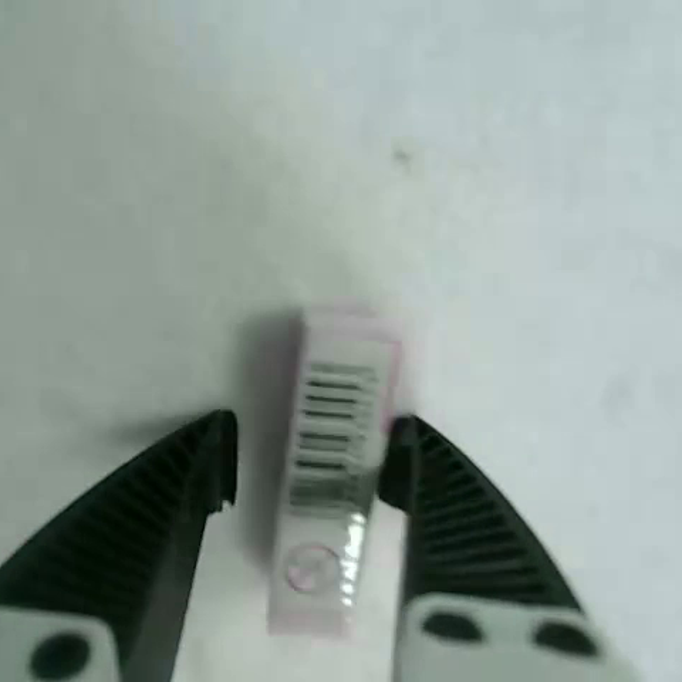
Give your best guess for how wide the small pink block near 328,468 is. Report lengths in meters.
0.019 meters
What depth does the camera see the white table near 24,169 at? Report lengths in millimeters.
118 millimeters
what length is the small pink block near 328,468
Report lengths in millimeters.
66 millimeters
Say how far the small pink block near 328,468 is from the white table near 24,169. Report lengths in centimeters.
8.0 centimeters
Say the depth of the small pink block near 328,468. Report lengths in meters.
0.126 meters
